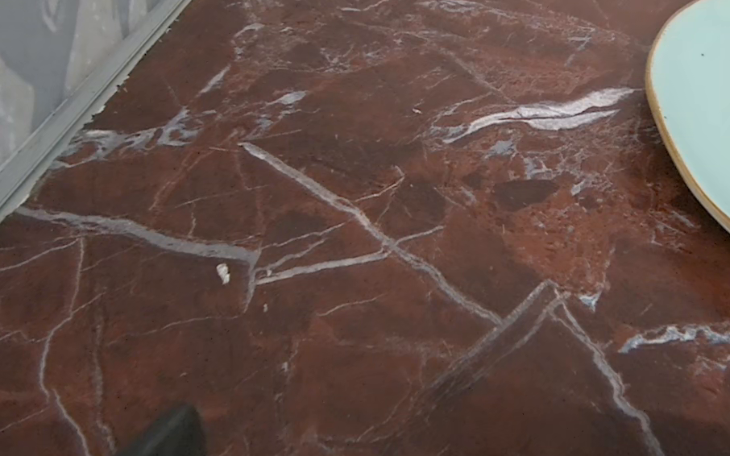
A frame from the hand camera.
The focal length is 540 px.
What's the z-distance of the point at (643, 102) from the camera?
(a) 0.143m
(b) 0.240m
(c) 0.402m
b
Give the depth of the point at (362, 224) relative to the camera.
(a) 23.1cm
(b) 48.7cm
a
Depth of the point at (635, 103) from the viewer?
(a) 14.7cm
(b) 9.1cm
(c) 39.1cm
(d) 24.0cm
d
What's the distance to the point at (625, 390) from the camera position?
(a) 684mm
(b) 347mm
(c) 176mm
c
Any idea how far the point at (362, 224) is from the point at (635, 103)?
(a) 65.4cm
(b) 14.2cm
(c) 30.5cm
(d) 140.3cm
b
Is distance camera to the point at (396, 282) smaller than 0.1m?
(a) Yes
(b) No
b
